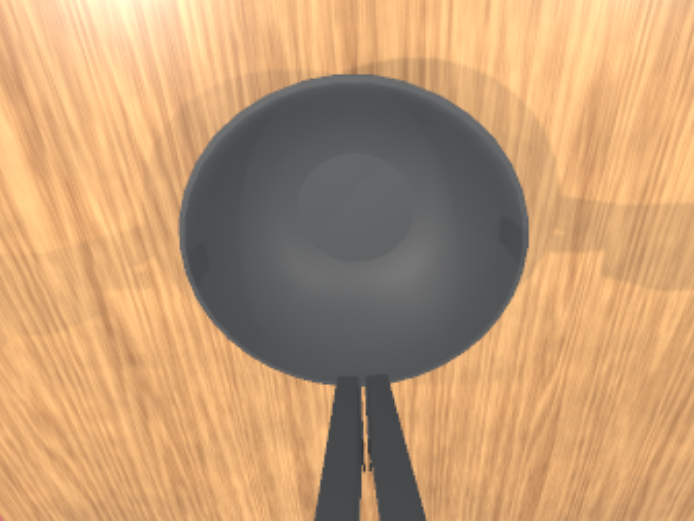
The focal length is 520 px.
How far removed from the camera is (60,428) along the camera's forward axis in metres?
0.449

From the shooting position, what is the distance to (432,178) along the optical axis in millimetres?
324

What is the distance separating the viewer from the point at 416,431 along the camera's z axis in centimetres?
44.7

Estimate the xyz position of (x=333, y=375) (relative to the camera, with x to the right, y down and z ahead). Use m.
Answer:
(-0.009, 0.075, 0.332)

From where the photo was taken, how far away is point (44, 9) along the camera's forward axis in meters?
0.292

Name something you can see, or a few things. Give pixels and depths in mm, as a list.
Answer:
- bowl (354,230): 347 mm

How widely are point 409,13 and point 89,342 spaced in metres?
0.322

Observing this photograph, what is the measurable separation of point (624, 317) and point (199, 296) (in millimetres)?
310

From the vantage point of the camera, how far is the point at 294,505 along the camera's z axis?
0.501 m

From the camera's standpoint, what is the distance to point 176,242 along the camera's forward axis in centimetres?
35.8

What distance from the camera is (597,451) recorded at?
1.506 ft

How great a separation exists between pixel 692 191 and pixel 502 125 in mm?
139

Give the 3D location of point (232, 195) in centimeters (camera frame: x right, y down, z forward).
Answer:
(-6.7, -3.7, 31.1)

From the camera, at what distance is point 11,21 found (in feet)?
0.969
